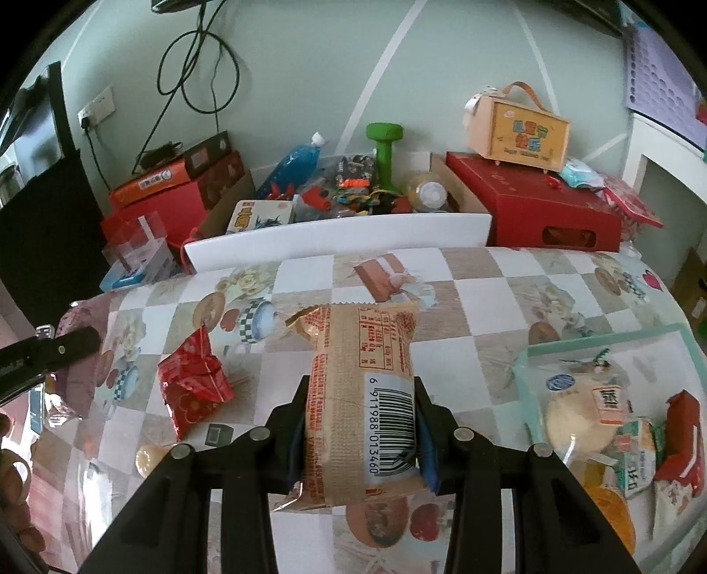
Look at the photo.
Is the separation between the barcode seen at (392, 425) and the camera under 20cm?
Yes.
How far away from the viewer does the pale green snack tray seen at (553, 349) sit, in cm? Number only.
17.7
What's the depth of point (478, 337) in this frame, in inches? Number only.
8.7
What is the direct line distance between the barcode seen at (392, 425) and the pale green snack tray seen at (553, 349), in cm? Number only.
17.3
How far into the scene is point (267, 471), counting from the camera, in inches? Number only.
2.5
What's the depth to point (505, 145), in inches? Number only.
15.5
